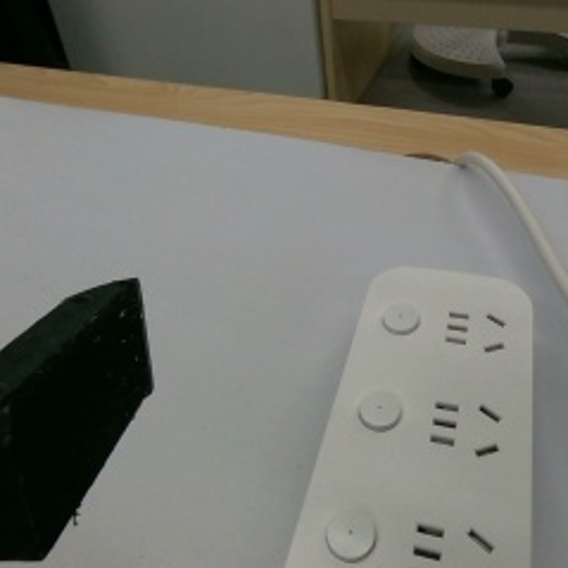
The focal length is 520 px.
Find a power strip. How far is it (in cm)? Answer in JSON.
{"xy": [419, 493], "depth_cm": 15.7}
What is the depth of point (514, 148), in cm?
38.2
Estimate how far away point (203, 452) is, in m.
0.203
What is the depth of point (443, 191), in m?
0.318
